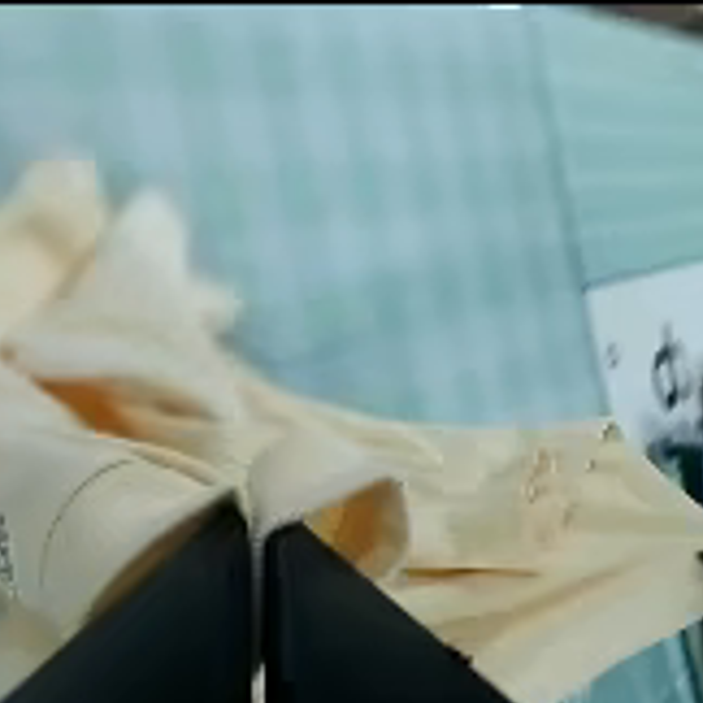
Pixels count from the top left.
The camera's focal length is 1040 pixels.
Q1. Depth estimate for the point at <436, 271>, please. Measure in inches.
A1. That's 29 in.

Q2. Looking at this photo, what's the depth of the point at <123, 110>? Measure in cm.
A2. 52 cm from the camera.

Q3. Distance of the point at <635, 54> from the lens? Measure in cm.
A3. Roughly 111 cm.

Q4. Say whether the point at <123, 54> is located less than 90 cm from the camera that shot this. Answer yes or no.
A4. Yes.

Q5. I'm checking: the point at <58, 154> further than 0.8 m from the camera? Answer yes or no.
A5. No.

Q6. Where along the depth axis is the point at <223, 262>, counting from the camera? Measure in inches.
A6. Roughly 22 in from the viewpoint.

